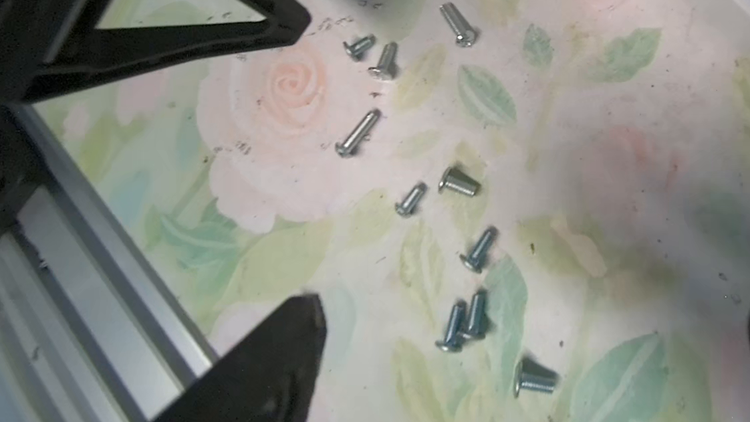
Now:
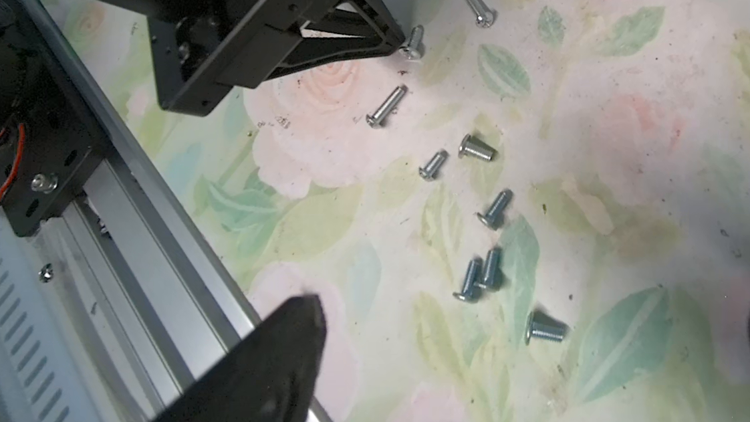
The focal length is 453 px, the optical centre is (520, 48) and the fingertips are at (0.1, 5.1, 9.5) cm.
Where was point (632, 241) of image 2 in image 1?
[626, 285]
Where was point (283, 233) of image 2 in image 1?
[246, 271]
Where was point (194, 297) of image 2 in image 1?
[149, 338]
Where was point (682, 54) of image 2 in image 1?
[679, 82]
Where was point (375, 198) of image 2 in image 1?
[347, 234]
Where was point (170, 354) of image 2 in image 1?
[124, 401]
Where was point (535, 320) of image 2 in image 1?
[524, 370]
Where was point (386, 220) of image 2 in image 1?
[360, 259]
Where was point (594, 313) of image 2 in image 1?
[586, 362]
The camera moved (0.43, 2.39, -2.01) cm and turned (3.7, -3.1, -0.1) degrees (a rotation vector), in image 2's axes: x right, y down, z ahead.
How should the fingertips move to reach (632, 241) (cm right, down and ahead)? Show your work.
In image 1: (626, 285)
Lens distortion: small
With the camera's turn undone = (626, 285) rotated by (-3.7, 3.1, 0.1) degrees = (656, 328)
Parallax in y = 328 - 241 = 87 px
Pixels from centre = 328 - 48 = 280 px
Depth = (focal length * move down - pixels from centre * move ahead) / parallax = (453 * 2.39 - 280 * (-2.01)) / 87 = (1082.67 - (-562.8)) / 87 = 1645.47 / 87 = 18.9 cm
Right of the camera: about 4.7 cm
Down from the camera: about 7.5 cm
Offset = (right, down, depth) - fingertips = (4.7, 7.5, 18.9) - (0.1, 5.1, 9.5) = (4.6, 2.4, 9.4) cm
Would the fingertips close on that exact spot? no
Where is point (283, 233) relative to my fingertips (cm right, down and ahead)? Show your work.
In image 1: (246, 271)
Lens distortion: small
With the camera's turn undone = (246, 271) rotated by (-3.7, 3.1, 0.1) degrees = (269, 300)
Parallax in y = 300 - 233 = 67 px
Pixels from centre = 300 - 48 = 252 px
Depth = (focal length * move down - pixels from centre * move ahead) / parallax = (453 * 2.39 - 252 * (-2.01)) / 67 = (1082.67 - (-506.52)) / 67 = 1589.19 / 67 = 23.7 cm
Right of the camera: about -12.5 cm
Down from the camera: about 9.0 cm
Offset = (right, down, depth) - fingertips = (-12.5, 9.0, 23.7) - (0.1, 5.1, 9.5) = (-12.6, 3.9, 14.2) cm
Would the fingertips close on that exact spot? no
